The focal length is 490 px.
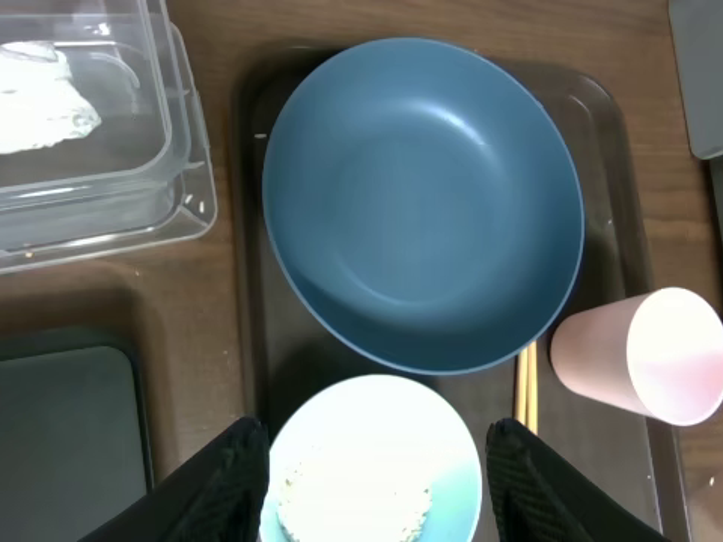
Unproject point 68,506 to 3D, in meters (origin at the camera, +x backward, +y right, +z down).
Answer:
(-0.251, -0.149, 0.120)

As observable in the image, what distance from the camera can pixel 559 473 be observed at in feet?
0.22

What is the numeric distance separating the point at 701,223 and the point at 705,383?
0.19m

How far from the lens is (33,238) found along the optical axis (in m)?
0.26

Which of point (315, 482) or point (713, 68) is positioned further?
point (713, 68)

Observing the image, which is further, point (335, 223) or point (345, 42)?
point (345, 42)

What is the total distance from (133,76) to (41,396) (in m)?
0.19

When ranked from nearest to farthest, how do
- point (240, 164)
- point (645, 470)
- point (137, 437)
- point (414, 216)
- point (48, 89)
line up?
point (48, 89), point (137, 437), point (240, 164), point (414, 216), point (645, 470)

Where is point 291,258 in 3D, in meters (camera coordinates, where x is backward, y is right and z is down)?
(-0.275, -0.039, -0.007)

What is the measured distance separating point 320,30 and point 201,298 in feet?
0.64

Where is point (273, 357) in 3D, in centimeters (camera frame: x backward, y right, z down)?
(-29.1, -5.2, 5.1)

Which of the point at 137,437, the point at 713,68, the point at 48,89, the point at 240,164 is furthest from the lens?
the point at 713,68

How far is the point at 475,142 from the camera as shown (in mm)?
337

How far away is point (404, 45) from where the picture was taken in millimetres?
293

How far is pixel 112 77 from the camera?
0.938 feet

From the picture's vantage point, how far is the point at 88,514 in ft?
0.83

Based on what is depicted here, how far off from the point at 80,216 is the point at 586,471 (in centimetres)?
35.6

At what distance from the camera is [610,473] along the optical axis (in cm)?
34.3

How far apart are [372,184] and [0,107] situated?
202mm

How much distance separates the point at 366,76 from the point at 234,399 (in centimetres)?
20.9

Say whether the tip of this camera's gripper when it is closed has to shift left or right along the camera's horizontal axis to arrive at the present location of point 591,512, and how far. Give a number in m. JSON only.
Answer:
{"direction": "right", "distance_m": 0.026}

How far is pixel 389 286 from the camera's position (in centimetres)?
31.4

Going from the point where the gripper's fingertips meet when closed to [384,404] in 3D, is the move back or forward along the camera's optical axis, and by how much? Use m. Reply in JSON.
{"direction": "forward", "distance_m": 0.179}

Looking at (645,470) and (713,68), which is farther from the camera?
(713,68)

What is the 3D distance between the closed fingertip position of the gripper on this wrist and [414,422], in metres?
0.20

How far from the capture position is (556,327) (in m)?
0.35

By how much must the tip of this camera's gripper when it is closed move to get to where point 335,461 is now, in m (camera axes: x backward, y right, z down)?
(-0.188, -0.017, 0.076)
